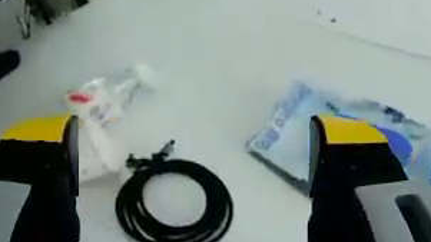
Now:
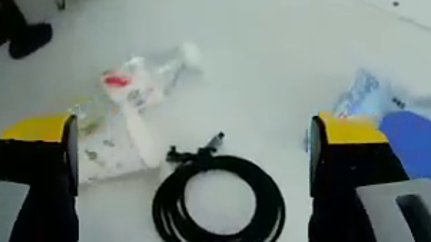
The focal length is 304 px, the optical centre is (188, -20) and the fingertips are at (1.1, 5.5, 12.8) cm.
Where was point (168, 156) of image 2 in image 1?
[127, 163]
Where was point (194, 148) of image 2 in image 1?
[148, 154]
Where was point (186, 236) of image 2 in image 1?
[146, 230]
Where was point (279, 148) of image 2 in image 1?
[227, 152]
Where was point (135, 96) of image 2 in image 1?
[96, 112]
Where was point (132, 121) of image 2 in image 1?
[95, 133]
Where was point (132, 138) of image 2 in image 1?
[95, 148]
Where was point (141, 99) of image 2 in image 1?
[101, 114]
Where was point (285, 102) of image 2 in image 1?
[231, 112]
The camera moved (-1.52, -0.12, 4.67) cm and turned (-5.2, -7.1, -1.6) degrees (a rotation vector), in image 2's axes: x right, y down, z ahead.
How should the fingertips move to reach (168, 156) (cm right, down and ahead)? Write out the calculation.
Match in image 1: (127, 163)
Lens distortion: too large to triangulate
Estimated depth ≈ 25.8 cm
Right of the camera ≈ -1.9 cm
Down from the camera ≈ 17.0 cm
From the fingertips = (right, down, depth) − fingertips = (-1.9, 17.0, 25.8) − (1.1, 5.5, 12.8) = (-3.0, 11.5, 13.0) cm
Between the fingers? no
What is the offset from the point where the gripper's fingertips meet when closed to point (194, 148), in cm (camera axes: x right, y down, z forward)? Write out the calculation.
Match in image 1: (148, 154)
Lens distortion: too large to triangulate
Estimated depth ≈ 27.2 cm
Right of the camera ≈ 0.6 cm
Down from the camera ≈ 16.8 cm
From the fingertips = (right, down, depth) − fingertips = (0.6, 16.8, 27.2) − (1.1, 5.5, 12.8) = (-0.5, 11.3, 14.4) cm
Between the fingers? no
